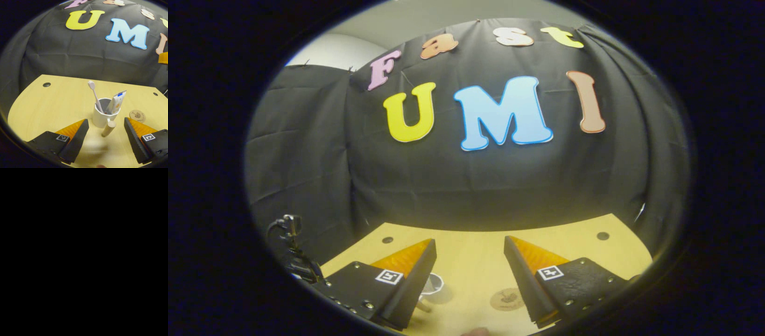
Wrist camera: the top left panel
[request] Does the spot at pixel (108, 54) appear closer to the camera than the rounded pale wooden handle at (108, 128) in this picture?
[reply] no
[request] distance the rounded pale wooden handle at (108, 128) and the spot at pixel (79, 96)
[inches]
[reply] about 10.9 in
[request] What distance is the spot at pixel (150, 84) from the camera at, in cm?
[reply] about 58.4 cm
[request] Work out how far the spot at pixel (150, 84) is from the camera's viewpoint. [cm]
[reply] about 58.6 cm
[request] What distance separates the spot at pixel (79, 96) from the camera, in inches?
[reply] about 16.4 in
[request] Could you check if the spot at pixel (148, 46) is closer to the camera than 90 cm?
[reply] yes
